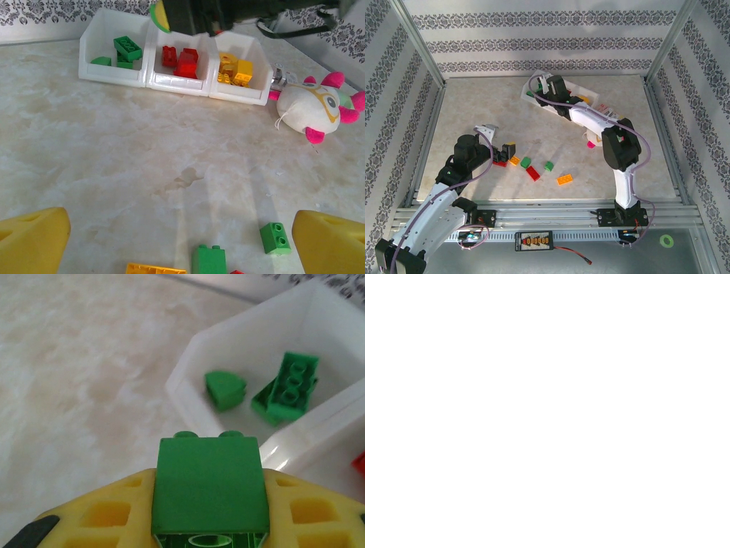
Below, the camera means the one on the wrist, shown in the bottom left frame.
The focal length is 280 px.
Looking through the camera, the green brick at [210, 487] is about 7.7 centimetres away.
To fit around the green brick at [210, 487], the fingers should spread 3.0 centimetres.
